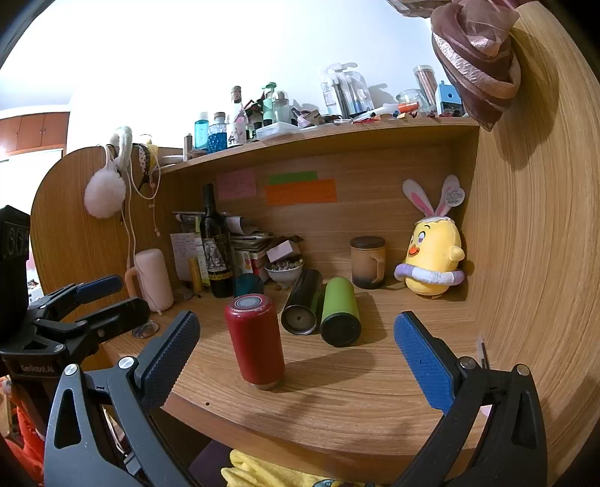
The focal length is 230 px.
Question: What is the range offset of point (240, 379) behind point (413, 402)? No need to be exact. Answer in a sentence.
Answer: Seen from the camera, point (240, 379) lies further off than point (413, 402) by about 84 mm.

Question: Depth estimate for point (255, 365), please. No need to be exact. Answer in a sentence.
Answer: Looking through the camera, point (255, 365) is about 251 mm away.

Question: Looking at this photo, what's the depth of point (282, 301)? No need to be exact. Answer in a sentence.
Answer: From the lens, point (282, 301) is about 546 mm away.

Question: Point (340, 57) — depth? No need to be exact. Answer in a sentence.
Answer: In this image, the depth of point (340, 57) is roughly 499 mm.

